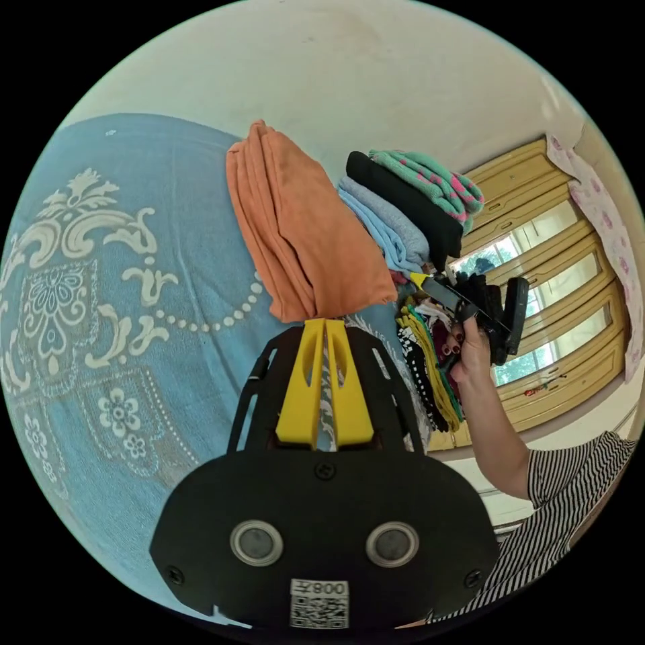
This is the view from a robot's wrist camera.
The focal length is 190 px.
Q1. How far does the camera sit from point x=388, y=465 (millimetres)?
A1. About 47 millimeters

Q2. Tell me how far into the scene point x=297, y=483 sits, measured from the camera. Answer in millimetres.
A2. About 43 millimeters

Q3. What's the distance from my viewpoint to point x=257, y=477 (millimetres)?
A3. About 44 millimeters

